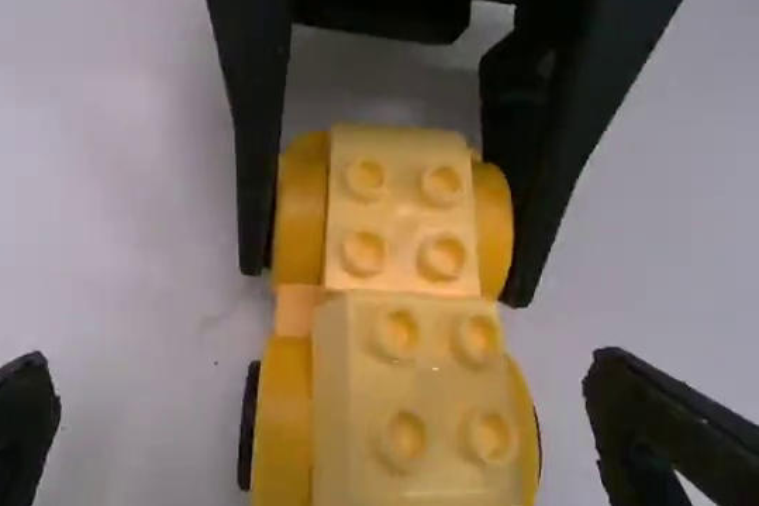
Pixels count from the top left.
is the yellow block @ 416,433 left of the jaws nope
